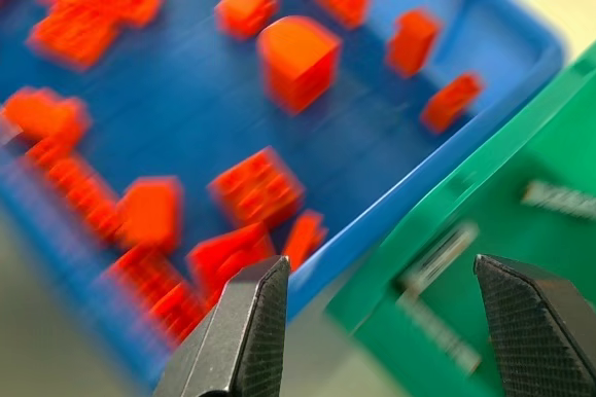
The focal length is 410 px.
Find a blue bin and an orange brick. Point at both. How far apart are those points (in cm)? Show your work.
Blue bin: pixel (179, 107), depth ≈ 22.5 cm
Orange brick: pixel (299, 50), depth ≈ 21.2 cm
Offset across the image ≈ 7.2 cm
Depth offset = 22.5 - 21.2 = 1.3 cm
Total distance = √(offset across the image² + depth offset²) = √(7.2² + 1.3²) = 7.3 cm
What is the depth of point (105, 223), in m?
0.182
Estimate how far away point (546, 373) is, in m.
0.070
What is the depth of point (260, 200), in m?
0.193
